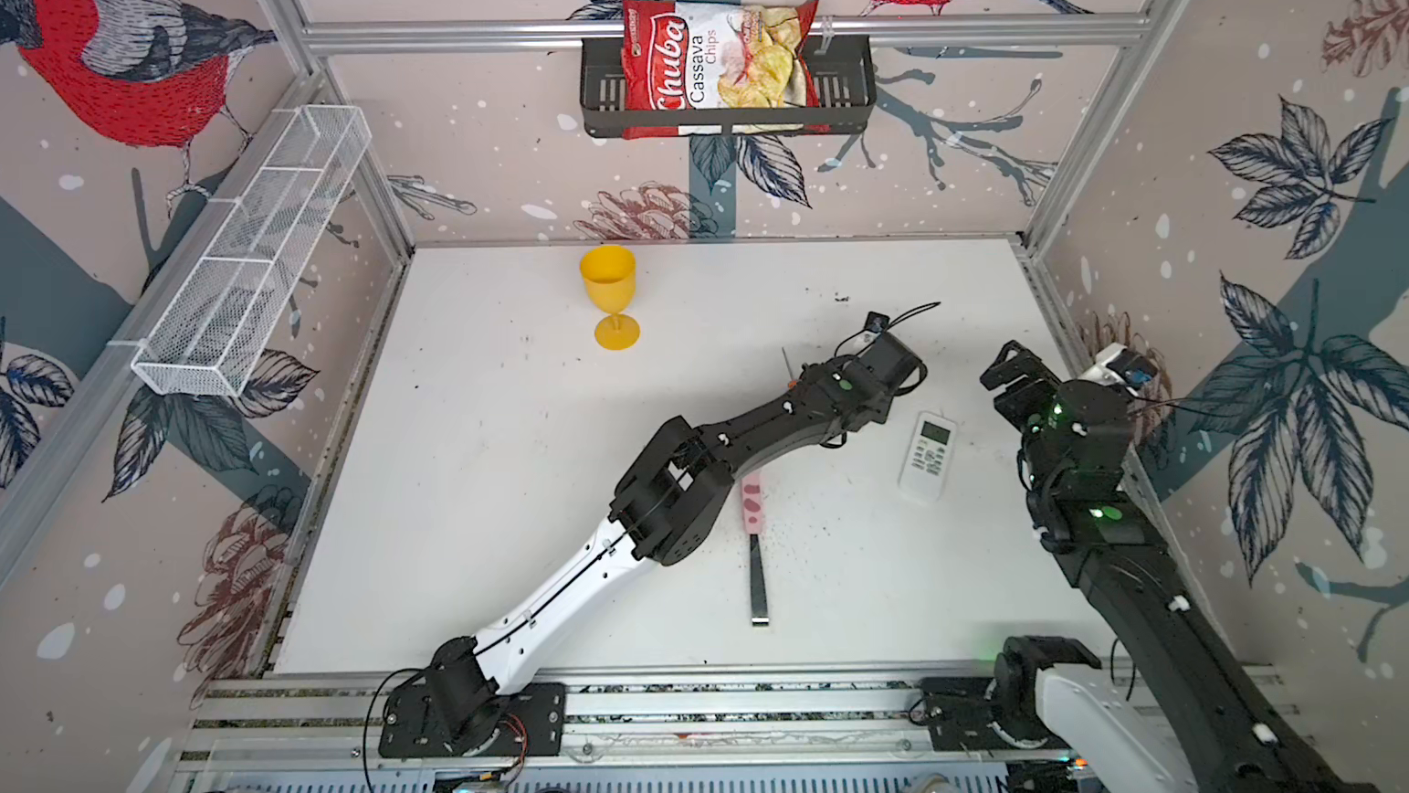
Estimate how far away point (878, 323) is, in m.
0.915
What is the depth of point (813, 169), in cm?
117.4
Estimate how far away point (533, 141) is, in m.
1.124
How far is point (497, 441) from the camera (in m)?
0.979
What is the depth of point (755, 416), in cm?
71.4
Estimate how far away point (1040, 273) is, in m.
1.251
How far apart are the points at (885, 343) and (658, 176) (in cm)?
53.8
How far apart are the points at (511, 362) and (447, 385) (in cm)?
10.4
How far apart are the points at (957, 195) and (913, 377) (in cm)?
52.6
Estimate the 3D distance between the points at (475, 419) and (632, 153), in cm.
50.9
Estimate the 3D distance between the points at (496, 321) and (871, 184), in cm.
70.6
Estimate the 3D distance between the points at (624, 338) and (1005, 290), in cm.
68.0
